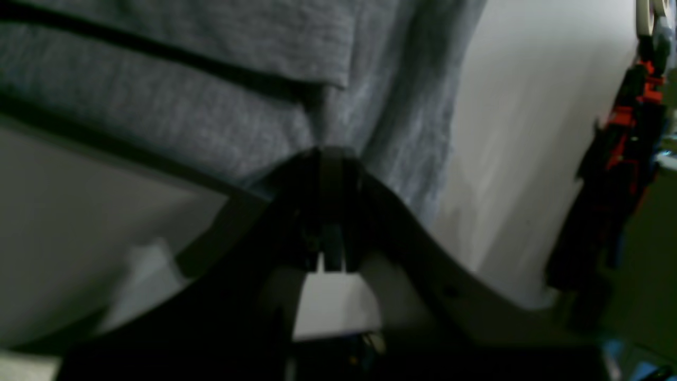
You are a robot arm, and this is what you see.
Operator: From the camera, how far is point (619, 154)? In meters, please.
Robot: Maybe 0.415 meters.
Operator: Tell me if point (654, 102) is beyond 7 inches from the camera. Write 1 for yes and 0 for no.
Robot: 1
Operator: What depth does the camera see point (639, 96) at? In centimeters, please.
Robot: About 38.9 centimeters.
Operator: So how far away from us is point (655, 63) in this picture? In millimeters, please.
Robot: Approximately 400 millimeters.
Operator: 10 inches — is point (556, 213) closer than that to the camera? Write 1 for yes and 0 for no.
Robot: 0
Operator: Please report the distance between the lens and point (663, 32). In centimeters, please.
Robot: Point (663, 32) sits about 37.3 centimeters away.
